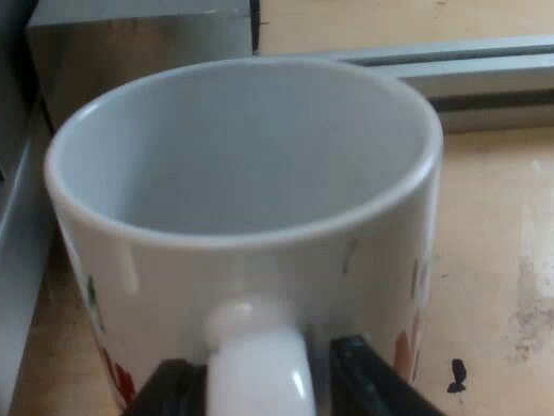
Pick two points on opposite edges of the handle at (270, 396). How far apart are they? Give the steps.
Actual size ≈ 1.5 cm
Edges: (207, 396), (313, 396)
Size in pixels = 313 - 207 = 106 px
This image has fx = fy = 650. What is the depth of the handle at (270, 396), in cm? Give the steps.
Depth = focal length · actual size / size in pixels = 650 · 1.5 / 106 = 9.2 cm
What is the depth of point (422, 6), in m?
0.397
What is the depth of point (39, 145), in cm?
23.5
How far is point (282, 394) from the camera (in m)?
0.092
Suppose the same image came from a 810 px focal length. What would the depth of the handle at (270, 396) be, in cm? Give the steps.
Depth = focal length · actual size / size in pixels = 810 · 1.5 / 106 = 11.5 cm
